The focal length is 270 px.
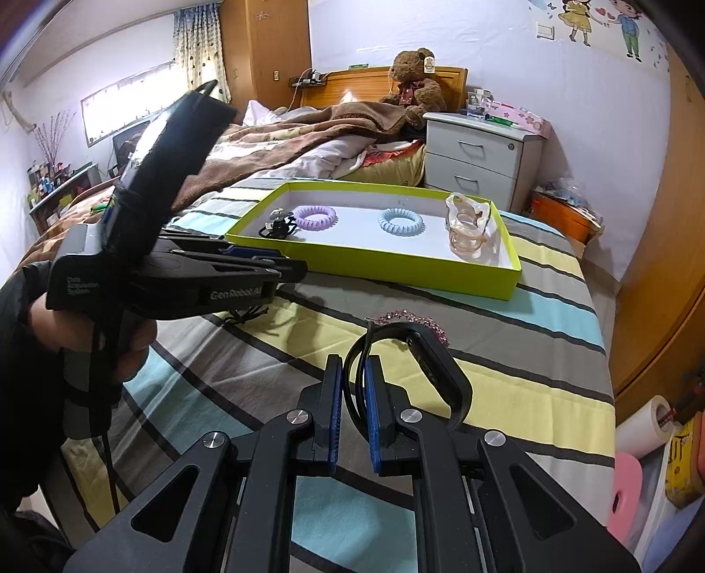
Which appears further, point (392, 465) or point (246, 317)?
point (246, 317)

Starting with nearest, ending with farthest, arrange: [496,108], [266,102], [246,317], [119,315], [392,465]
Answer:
1. [392,465]
2. [119,315]
3. [246,317]
4. [496,108]
5. [266,102]

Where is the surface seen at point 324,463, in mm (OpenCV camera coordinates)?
(-7, 45, 62)

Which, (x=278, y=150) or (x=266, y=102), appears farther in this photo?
(x=266, y=102)

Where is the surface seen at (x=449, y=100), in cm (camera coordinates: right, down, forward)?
(48.7, -96.6, 101.9)

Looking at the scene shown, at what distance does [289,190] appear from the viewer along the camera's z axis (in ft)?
1.160

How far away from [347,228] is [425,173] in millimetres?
879

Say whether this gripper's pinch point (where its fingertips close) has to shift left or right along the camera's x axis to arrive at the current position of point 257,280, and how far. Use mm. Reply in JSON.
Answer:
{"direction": "left", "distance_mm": 49}

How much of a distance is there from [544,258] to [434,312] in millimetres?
177

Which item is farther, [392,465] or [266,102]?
[266,102]

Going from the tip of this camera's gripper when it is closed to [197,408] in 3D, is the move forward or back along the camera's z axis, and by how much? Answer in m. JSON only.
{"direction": "forward", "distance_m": 0.020}

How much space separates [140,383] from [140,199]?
158 millimetres

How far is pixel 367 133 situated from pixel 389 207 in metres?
0.762

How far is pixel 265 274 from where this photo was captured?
13.7 centimetres

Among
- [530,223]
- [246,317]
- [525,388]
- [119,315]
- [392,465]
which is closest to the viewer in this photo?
[392,465]

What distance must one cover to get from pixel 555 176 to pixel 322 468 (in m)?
1.404

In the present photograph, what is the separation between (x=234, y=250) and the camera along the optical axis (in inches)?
7.46

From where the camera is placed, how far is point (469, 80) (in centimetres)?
96.3

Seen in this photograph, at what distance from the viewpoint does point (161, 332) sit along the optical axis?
19.9 centimetres

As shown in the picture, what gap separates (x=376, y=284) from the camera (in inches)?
9.16

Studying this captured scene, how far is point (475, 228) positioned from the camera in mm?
239

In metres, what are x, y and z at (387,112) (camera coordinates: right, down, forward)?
(0.165, -0.820, 1.007)

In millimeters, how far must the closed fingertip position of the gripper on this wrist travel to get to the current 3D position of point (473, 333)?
108

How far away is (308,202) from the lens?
1.171ft

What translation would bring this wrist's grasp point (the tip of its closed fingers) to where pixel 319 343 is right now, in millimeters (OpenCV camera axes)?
(-23, -3, 61)

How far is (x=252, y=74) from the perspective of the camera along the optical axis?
4.855 feet

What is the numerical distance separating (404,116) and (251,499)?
1252mm
